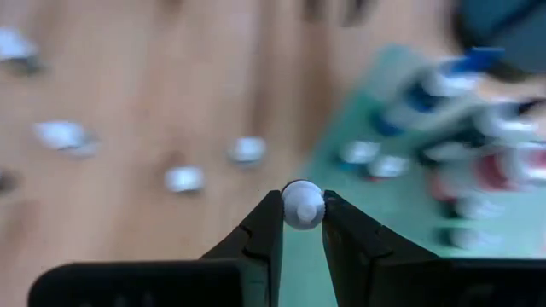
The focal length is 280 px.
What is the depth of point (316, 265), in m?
0.239
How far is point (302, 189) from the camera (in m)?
0.096
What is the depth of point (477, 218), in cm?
27.9
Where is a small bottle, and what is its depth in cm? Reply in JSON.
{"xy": [303, 205], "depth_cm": 9.3}
